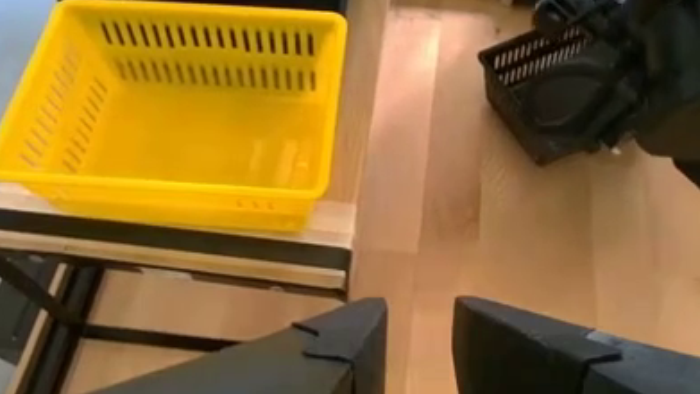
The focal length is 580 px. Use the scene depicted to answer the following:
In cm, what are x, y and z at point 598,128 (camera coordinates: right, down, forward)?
(15.9, -4.4, 36.7)

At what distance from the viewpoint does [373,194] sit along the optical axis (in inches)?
20.29

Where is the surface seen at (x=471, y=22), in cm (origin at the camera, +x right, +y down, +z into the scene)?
(13.3, -18.9, 63.4)

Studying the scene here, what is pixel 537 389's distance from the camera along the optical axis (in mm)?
71

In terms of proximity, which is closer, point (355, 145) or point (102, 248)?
point (102, 248)

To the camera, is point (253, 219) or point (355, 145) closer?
point (253, 219)

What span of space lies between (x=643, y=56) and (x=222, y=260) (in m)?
0.269

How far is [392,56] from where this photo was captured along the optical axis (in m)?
0.608

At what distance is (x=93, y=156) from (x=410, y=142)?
29.5cm

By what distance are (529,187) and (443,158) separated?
0.081 meters

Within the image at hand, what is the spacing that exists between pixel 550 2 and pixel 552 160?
135mm

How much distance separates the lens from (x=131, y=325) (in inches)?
18.08

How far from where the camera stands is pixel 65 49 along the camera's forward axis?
319 millimetres

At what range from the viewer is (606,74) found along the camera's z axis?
0.352 m

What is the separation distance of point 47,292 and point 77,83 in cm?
15.6

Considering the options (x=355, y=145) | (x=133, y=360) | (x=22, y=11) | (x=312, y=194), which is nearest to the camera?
(x=312, y=194)

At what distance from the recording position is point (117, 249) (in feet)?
0.957

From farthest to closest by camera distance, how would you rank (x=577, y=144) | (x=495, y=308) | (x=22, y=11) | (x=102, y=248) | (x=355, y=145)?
1. (x=22, y=11)
2. (x=577, y=144)
3. (x=355, y=145)
4. (x=102, y=248)
5. (x=495, y=308)

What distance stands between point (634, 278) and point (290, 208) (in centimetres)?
33.4

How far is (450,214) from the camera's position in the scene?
50.3 centimetres

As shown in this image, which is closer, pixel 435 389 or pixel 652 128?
pixel 652 128

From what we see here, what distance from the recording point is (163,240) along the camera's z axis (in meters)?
0.286

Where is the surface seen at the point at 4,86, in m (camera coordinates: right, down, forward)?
(-1.086, -0.344, 1.862)
